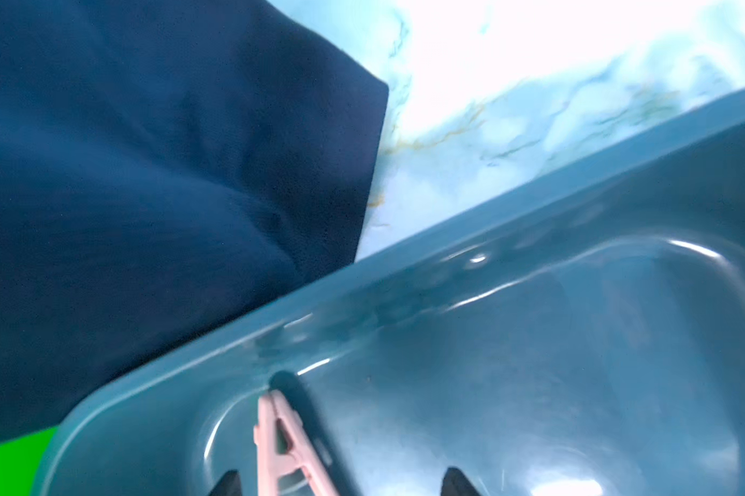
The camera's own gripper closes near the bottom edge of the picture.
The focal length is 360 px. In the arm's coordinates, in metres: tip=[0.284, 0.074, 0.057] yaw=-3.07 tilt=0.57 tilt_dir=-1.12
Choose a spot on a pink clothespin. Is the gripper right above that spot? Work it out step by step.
Pink clothespin: pixel (276, 414)
Where the gripper would land: (361, 432)
Error right in the image ~ -0.032 m
Error up in the image ~ 0.006 m
Image right, in the arm's axes = (cos(yaw), sin(yaw)) = (cos(-3.07), sin(-3.07)) = (-0.997, -0.072)
Image up, in the arm's axes = (-sin(yaw), cos(yaw)) = (0.072, -0.997)
Move = error right * image right + error up * image up = -0.032 * (-0.997, -0.072) + 0.006 * (0.072, -0.997) = (0.032, -0.004) m
New position = tip + move = (0.284, 0.074) + (0.032, -0.004) = (0.316, 0.070) m
Distance to move = sqrt(0.032**2 + (-0.004)**2) = 0.032 m
Lined up (within 0.02 m)? 0.032 >= 0.02, so no
